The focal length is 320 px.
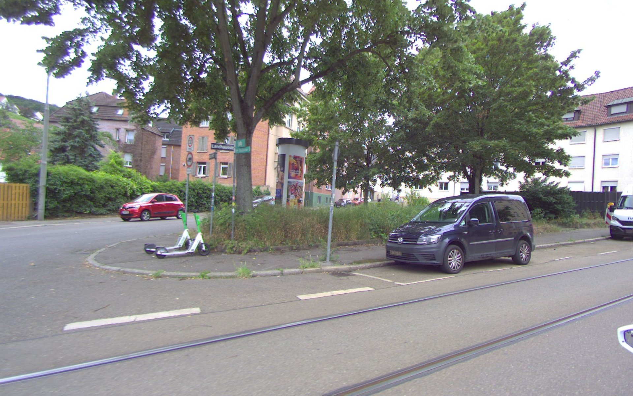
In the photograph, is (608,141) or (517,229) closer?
(517,229)

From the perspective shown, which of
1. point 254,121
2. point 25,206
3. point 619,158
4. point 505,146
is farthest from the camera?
point 619,158

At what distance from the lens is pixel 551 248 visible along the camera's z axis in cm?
1088

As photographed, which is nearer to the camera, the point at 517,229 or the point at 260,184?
the point at 517,229

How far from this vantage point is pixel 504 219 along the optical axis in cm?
824

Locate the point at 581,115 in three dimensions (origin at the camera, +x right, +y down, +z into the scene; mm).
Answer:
(30838, -9511, 38127)

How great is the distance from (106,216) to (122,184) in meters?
3.06

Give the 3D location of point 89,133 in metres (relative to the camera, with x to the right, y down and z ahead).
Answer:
(-24.11, -6.79, 34.13)

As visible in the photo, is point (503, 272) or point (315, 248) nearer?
point (503, 272)

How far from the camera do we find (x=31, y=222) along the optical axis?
1456 centimetres

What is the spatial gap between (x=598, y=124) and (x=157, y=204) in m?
45.4

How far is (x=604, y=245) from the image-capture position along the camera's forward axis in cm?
1158

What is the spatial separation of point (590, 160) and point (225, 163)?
139 ft

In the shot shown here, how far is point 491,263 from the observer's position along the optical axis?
26.6ft

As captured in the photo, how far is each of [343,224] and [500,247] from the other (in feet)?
15.4

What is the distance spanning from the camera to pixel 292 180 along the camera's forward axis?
1556cm

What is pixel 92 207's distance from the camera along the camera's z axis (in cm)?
1894

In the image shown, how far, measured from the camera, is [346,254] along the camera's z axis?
342 inches

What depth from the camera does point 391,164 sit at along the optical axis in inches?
882

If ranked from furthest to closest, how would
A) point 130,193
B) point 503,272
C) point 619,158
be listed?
point 619,158, point 130,193, point 503,272

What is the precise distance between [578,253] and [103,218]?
20770 millimetres

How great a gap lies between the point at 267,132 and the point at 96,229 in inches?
1000

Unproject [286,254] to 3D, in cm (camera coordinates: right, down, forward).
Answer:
(-82, 134, 836)
